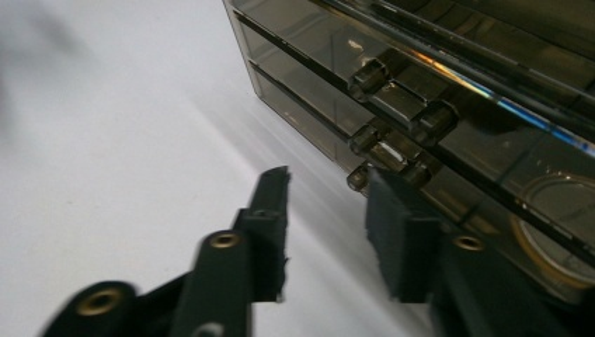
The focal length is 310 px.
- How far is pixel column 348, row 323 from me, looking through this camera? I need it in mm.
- The depth is 142 millimeters.
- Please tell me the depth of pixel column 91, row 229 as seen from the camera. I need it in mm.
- Maybe 190 millimeters.
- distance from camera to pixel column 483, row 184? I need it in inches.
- Depth: 4 inches.
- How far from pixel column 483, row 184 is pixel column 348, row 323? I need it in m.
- Approximately 0.09 meters.
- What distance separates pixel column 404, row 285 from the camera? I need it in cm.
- Approximately 7 centimeters.
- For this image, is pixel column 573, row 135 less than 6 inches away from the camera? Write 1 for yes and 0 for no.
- 1
